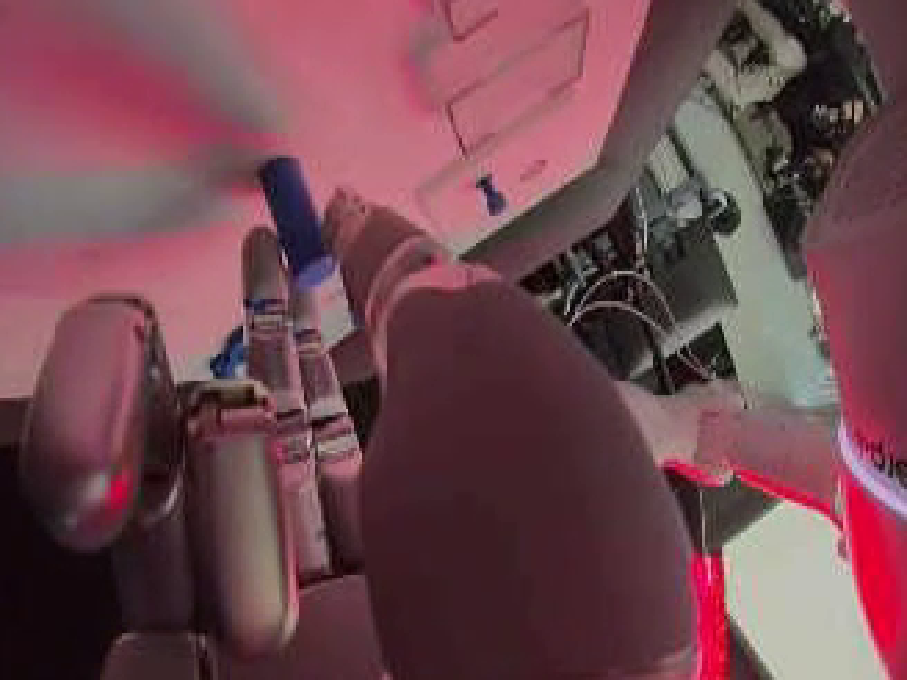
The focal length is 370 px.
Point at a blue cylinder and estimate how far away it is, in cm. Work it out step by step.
Location: (283, 181)
Endpoints: (275, 158), (317, 284)
Size in pixels = √((317 − 275)² + (284 − 158)²) = 133 px
True size ≈ 4.5 cm
Distance = focal length × true size / size in pixels = 370 × 4.5 / 133 = 12.5 cm
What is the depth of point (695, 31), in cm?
18.6
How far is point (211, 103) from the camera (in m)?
0.098
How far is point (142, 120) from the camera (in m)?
0.087
